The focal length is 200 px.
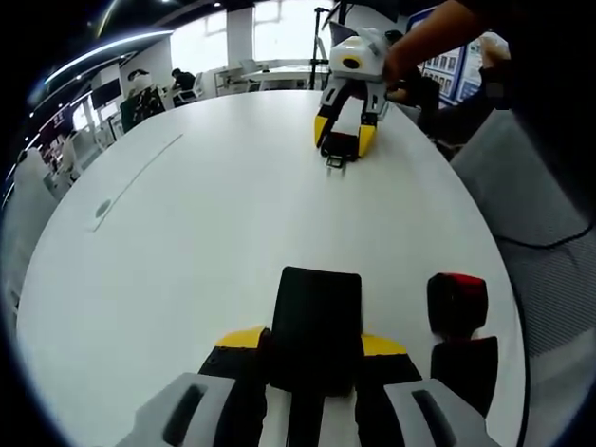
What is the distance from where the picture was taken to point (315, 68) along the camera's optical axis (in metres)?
1.412

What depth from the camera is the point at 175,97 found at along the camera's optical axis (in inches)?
106.96

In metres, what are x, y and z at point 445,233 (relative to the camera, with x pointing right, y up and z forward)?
(0.161, -0.008, 0.177)

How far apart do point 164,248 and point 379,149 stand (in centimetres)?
33.1

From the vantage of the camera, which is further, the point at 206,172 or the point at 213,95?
the point at 213,95

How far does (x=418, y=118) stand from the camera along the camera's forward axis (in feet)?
2.775

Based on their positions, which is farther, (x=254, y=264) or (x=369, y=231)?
(x=369, y=231)

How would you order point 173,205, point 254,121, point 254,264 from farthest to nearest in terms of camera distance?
point 254,121 → point 173,205 → point 254,264

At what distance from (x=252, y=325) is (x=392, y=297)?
0.106 metres

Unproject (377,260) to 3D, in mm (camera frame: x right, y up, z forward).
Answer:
(67, -31, 158)

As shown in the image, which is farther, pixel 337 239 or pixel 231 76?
pixel 231 76

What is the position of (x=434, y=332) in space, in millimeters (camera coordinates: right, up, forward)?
(102, -80, 108)

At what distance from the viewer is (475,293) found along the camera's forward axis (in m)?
0.097

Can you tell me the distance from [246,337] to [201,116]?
61.6 cm

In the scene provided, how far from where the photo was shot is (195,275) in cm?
15.1

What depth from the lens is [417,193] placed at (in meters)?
0.222

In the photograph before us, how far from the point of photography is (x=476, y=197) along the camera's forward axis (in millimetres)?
227

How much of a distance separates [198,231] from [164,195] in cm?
10.5

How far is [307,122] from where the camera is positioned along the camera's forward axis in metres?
0.375

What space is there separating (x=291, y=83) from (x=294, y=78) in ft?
2.112

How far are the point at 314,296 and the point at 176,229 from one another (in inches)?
6.54

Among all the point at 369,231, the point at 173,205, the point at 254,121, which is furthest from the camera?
the point at 254,121

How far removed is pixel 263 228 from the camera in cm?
18.4
